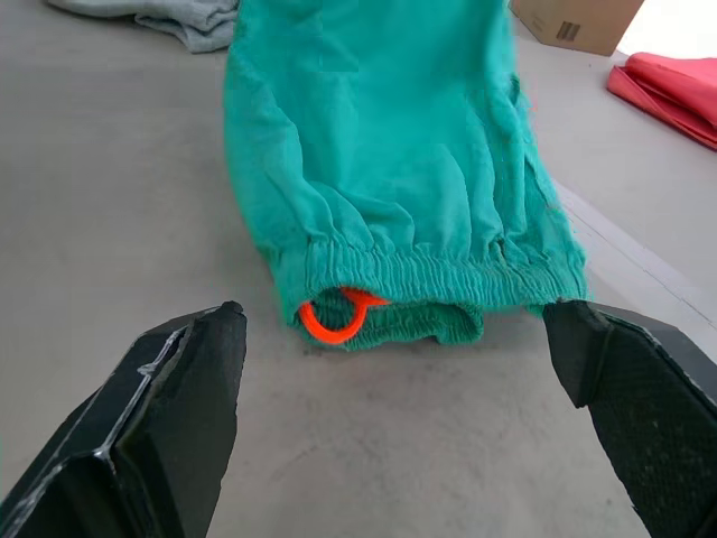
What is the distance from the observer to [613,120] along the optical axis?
1.404ft

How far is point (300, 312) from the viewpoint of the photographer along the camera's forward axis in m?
0.15

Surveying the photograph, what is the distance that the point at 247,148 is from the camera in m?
0.18

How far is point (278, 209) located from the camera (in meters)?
0.17

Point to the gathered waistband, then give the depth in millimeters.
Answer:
(431, 281), 163 millimeters

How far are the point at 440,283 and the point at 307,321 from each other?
0.169ft

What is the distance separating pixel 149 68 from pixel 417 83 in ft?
0.68

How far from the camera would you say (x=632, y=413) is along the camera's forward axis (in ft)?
0.24

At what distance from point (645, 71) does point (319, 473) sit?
590 millimetres

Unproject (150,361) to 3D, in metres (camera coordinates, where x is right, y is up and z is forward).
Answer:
(-0.033, -0.015, 0.069)

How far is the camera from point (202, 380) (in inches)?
2.82

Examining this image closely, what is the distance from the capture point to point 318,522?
0.13 meters

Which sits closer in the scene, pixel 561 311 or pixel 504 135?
pixel 561 311

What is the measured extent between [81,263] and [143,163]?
0.254 feet

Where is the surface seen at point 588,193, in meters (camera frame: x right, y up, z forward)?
(0.168, 0.053, 0.314)

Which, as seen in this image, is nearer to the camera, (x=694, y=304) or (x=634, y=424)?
(x=634, y=424)

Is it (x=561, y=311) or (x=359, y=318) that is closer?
(x=561, y=311)

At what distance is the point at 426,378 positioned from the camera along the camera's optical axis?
0.579 ft

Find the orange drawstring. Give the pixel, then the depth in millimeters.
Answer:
[333, 315], 173 millimeters

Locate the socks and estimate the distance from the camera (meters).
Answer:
[169, 17], 0.356 meters
